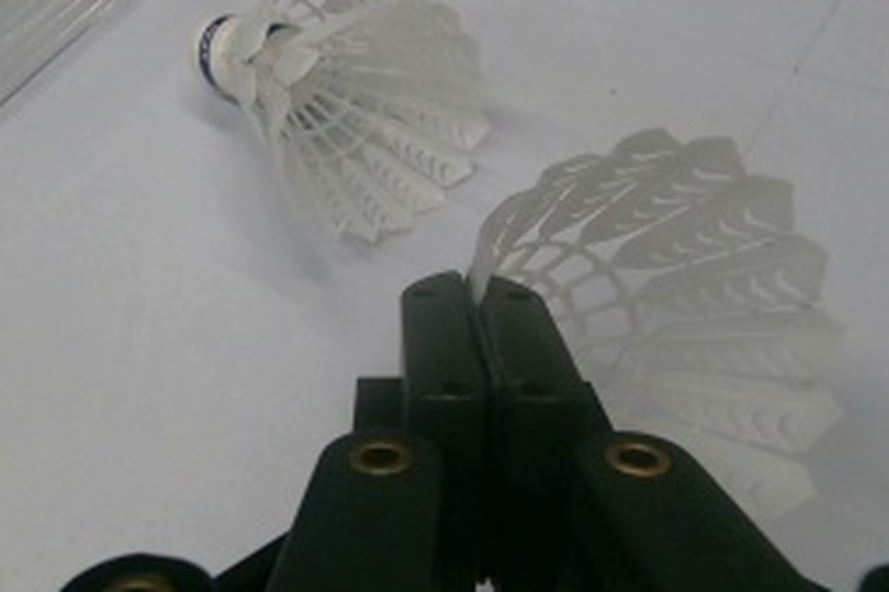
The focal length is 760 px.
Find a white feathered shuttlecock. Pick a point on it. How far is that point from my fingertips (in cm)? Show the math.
Where the fingertips would meet: pixel (464, 362), depth ≈ 11.2 cm
White feathered shuttlecock: pixel (659, 257), depth ≈ 14.4 cm
Forward = object depth - fingertip depth = 14.4 - 11.2 = 3.2 cm
Right of the fingertips ≈ 4.0 cm
Down from the fingertips ≈ -1.8 cm
Straight-line distance = √(forward² + right² + down²) = √(3.2² + 4.0² + (-1.8)²) = 5.4 cm
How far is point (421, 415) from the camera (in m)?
0.082
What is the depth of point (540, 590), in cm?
8.2
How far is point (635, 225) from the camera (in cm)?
14.3
